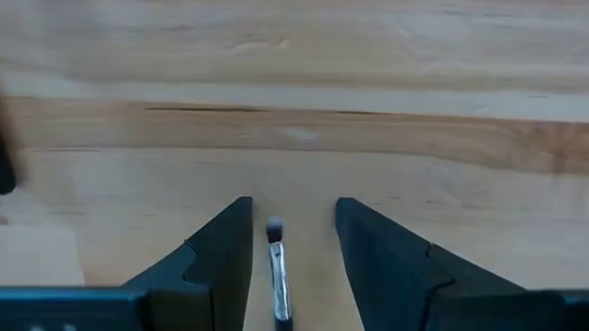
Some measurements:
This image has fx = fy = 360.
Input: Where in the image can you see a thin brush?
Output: 277,272
